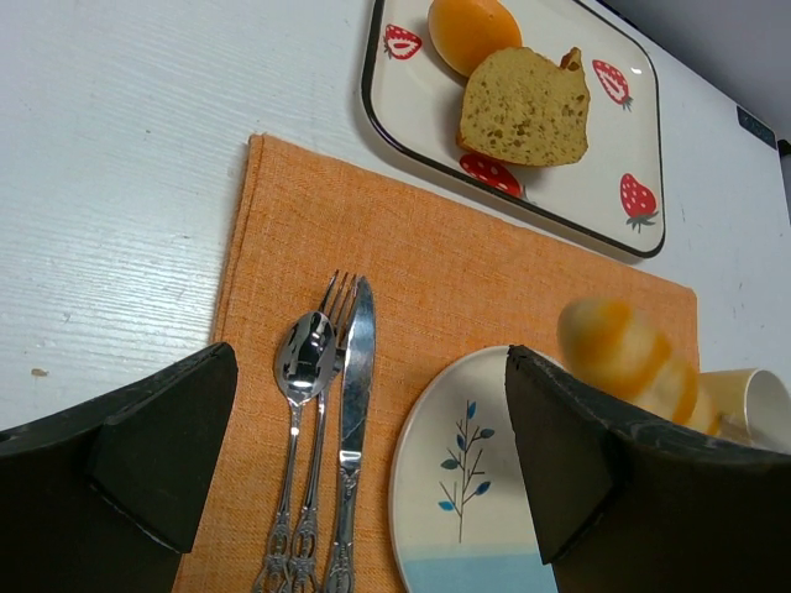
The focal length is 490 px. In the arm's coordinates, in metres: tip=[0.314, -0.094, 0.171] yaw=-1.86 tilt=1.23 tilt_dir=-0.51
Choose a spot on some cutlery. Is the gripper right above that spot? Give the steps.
Cutlery: at (321, 408)
Going straight down, the gripper lands at: (244, 394)
Gap right in the image ≈ 0.049 m
Gap up in the image ≈ -0.005 m
Image right, in the arm's axes = (cos(yaw), sin(yaw)) = (cos(-1.86), sin(-1.86)) = (-0.285, -0.958)
Image up, in the arm's axes = (-sin(yaw), cos(yaw)) = (0.958, -0.285)
Move = gap right × image right + gap up × image up = 0.049 × (-0.285, -0.958) + (-0.005) × (0.958, -0.285) = (-0.019, -0.046) m
New position = tip + move = (0.314, -0.094) + (-0.019, -0.046) = (0.295, -0.140) m
Length of the move = √((-0.019)² + (-0.046)²) = 0.050 m
Lined up (within 0.02 m)? 0.050 ≥ 0.02, so no
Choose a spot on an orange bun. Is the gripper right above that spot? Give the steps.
Orange bun: at (469, 27)
Going straight down, the gripper lands at: (244, 394)
Gap right in the image ≈ 0.138 m
Gap up in the image ≈ 0.285 m
Image right, in the arm's axes = (cos(yaw), sin(yaw)) = (cos(-1.86), sin(-1.86)) = (-0.285, -0.958)
Image up, in the arm's axes = (-sin(yaw), cos(yaw)) = (0.958, -0.285)
Move = gap right × image right + gap up × image up = 0.138 × (-0.285, -0.958) + 0.285 × (0.958, -0.285) = (0.234, -0.213) m
New position = tip + move = (0.314, -0.094) + (0.234, -0.213) = (0.548, -0.307) m
Length of the move = √(0.234² + (-0.213)²) = 0.316 m
Lined up (within 0.02 m)? 0.316 ≥ 0.02, so no
